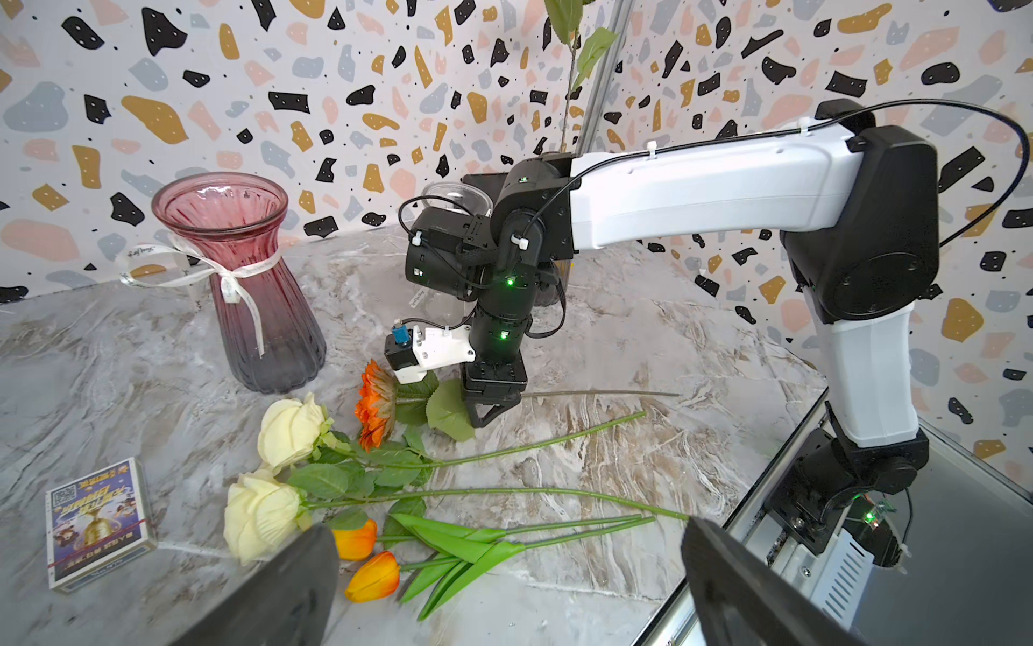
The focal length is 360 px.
For the orange daisy, the width is 3.7 cm.
